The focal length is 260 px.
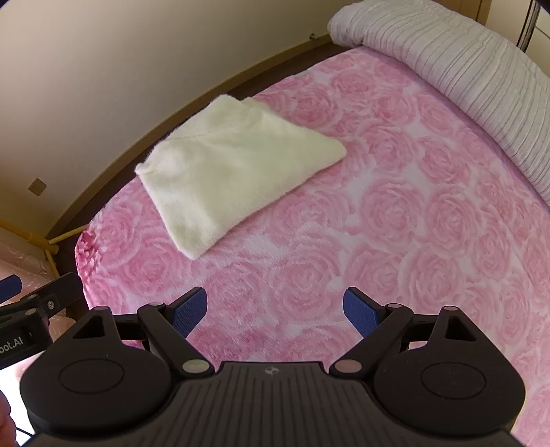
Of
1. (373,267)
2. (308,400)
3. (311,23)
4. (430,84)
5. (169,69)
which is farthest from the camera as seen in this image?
(311,23)

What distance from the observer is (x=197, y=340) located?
0.35m

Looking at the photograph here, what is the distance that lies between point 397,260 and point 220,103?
1.372 ft

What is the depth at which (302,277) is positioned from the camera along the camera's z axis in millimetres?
364

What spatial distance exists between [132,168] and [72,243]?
21.44 inches

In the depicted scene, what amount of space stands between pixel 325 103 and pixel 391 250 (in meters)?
0.33

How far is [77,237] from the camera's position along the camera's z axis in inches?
42.77

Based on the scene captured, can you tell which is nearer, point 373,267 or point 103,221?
point 373,267

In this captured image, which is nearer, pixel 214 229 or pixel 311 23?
pixel 214 229

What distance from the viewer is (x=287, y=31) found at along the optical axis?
1204 millimetres

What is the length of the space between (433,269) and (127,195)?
0.58 m

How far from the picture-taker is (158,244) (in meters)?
0.41

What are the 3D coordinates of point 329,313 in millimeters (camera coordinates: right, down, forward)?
(78, 115, 343)

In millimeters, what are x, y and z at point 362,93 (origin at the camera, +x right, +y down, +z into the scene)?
(201, -316, 494)

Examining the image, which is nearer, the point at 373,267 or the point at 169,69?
the point at 373,267

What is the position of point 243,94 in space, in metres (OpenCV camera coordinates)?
(-0.180, -0.792, 1.312)

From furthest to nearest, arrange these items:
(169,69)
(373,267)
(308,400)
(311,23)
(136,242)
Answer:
(311,23), (169,69), (136,242), (373,267), (308,400)

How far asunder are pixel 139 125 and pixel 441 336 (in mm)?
1434

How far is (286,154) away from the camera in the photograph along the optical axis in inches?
15.92

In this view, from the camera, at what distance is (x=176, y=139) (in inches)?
16.11

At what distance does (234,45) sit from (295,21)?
44.9 cm

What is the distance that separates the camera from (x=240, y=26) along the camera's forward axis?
102.1 cm

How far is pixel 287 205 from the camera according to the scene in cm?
41.1
